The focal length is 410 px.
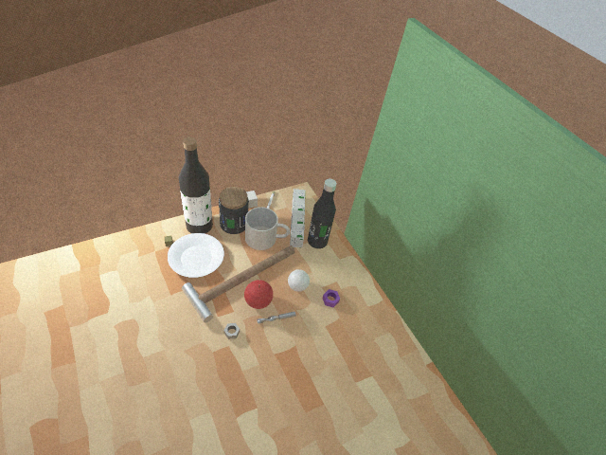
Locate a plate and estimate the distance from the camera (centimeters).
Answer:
[195, 255], 111.2 centimeters

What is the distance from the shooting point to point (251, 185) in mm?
2472

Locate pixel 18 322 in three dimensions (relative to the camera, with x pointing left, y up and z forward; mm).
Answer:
(652, -218, 940)

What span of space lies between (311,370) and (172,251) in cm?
47.6

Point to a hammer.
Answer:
(230,283)

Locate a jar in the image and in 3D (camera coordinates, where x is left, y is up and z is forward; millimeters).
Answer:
(233, 209), at (187, 47, 1100)

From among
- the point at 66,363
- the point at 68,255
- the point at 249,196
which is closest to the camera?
the point at 66,363

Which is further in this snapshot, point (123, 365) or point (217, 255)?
point (217, 255)

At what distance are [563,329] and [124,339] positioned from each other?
994 mm

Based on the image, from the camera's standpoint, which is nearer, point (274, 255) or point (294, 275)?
point (294, 275)

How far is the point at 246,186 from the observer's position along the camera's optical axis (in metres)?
2.46

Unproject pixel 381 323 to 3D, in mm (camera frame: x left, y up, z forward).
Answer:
(-199, -245, 1046)

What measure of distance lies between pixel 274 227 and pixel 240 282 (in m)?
0.17

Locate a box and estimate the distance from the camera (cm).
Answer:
[297, 218], 118.8 cm

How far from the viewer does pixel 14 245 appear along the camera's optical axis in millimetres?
2009

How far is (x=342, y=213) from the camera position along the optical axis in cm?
240.4

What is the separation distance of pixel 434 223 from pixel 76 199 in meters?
1.93

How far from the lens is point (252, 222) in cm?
117.8

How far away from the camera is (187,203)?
3.514ft

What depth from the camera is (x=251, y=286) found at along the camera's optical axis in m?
1.00

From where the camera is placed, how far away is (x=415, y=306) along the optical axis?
1.42m
